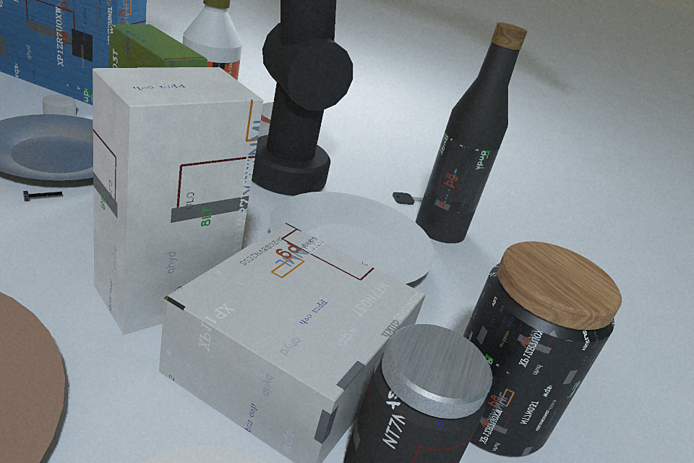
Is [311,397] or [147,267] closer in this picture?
[311,397]

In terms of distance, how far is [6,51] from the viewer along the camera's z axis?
0.759m

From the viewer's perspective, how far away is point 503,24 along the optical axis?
1.846 feet

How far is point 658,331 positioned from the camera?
59.5cm

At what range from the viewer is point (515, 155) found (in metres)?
0.941

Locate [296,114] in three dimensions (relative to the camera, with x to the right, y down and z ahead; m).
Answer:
(-0.054, -0.126, 0.632)

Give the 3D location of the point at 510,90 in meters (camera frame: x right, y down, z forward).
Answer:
(0.357, -0.310, 1.282)

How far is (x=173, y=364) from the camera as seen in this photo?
1.308 feet

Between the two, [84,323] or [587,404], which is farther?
[587,404]

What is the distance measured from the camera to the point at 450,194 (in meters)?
0.622

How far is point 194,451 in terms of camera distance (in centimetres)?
33.6

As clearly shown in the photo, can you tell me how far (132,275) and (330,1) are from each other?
33.6 centimetres

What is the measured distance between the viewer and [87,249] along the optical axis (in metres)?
0.506

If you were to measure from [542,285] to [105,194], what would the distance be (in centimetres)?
29.6

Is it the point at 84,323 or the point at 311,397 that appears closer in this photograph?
the point at 311,397

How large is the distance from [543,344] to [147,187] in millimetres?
268

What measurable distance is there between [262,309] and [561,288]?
0.627ft
